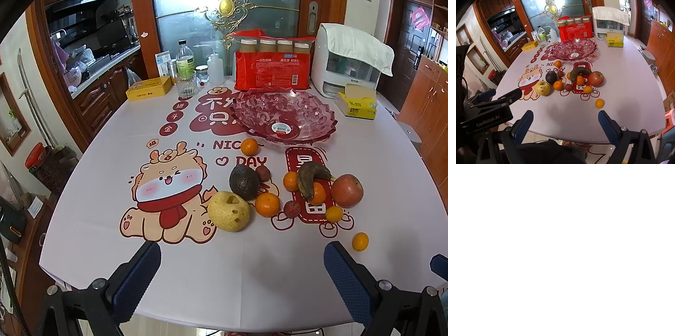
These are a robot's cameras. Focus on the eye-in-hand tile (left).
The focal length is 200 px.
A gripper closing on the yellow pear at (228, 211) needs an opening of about 7.4 cm.
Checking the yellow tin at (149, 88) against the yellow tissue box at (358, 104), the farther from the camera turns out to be the yellow tin.
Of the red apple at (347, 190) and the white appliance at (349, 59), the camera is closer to the red apple.
